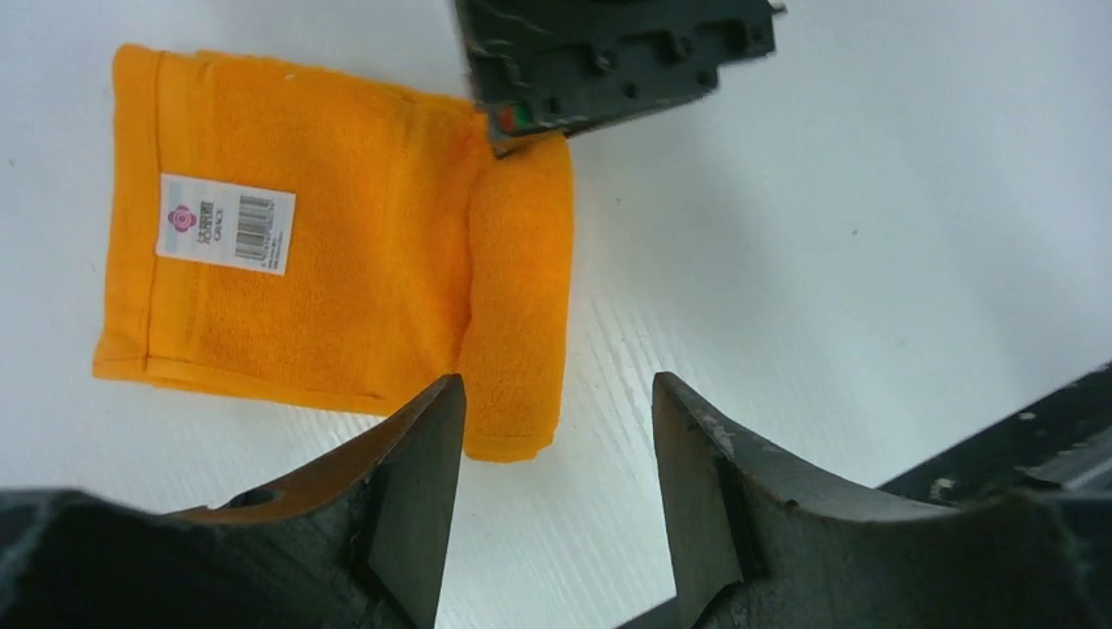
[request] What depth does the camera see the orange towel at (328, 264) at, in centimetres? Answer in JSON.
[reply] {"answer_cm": 21.3}
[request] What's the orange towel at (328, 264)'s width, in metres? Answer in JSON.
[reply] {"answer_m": 0.172}
